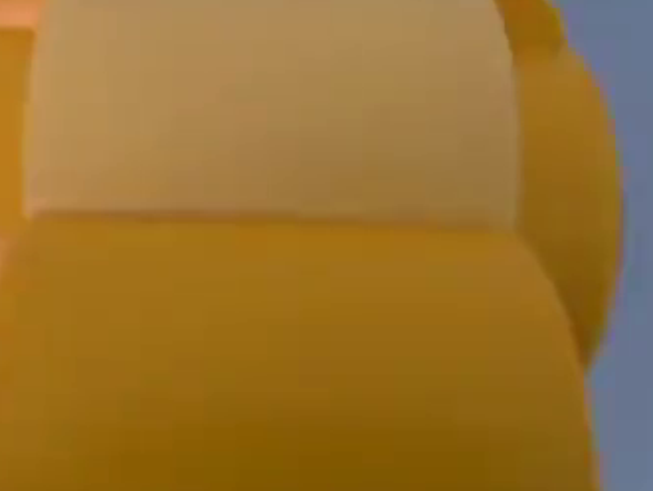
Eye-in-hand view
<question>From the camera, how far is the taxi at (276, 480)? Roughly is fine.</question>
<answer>5 cm.</answer>
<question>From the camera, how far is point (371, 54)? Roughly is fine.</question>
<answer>7 cm.</answer>
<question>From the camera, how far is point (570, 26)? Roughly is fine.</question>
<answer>13 cm.</answer>
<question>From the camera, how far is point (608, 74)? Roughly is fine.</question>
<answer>13 cm.</answer>
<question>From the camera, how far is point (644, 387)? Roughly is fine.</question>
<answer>14 cm.</answer>
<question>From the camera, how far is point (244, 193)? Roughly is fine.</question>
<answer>6 cm.</answer>
